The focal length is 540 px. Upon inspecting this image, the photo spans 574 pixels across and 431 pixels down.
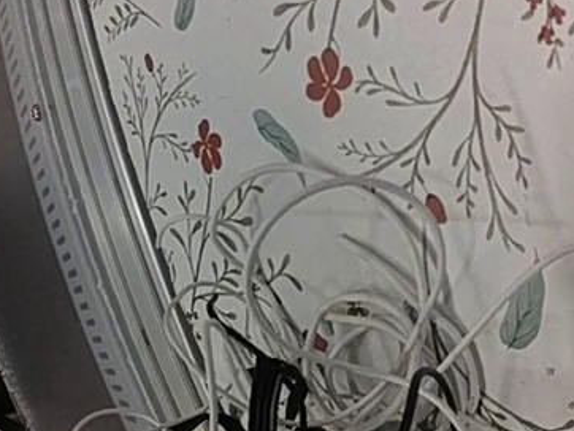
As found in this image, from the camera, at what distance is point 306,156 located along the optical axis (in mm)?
165

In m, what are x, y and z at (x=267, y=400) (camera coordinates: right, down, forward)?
(-0.005, 0.044, 0.123)

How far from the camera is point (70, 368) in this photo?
386 mm

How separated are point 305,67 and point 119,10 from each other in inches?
4.45

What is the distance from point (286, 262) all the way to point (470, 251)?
0.07 metres

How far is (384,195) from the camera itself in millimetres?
148

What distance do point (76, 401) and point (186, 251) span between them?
0.26 metres

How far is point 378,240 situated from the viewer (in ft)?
0.50

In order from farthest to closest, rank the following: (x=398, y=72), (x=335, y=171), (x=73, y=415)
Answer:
1. (x=73, y=415)
2. (x=335, y=171)
3. (x=398, y=72)

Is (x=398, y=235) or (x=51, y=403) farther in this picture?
(x=51, y=403)

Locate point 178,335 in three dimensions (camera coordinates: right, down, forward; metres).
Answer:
(-0.052, 0.056, 0.249)

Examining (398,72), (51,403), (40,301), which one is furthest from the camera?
(51,403)

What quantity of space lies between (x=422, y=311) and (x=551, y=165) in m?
0.06

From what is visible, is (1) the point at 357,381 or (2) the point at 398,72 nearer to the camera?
(2) the point at 398,72

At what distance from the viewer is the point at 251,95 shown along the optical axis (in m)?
0.17

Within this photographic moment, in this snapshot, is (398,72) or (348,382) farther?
(348,382)

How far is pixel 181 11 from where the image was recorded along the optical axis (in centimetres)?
19.1

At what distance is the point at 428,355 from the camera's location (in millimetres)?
150

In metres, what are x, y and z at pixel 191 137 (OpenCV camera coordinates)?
(-0.037, -0.030, 0.204)

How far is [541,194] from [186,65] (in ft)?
0.44

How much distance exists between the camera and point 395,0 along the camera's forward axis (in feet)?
0.43

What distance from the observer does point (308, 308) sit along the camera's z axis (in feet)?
0.59

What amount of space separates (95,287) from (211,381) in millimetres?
118
